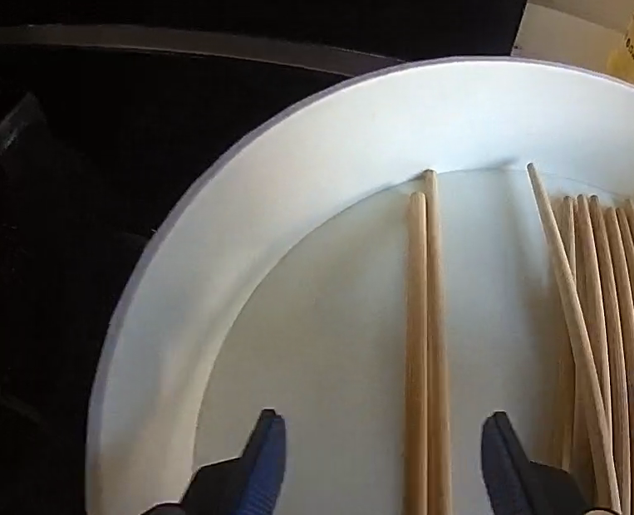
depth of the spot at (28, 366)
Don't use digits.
Six inches

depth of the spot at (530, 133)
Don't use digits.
Eight inches

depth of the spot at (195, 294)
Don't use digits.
Six inches

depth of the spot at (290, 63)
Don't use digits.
Twelve inches

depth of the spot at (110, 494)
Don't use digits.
Four inches

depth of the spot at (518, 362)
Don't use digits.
Seven inches

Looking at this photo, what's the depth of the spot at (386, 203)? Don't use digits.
Eight inches

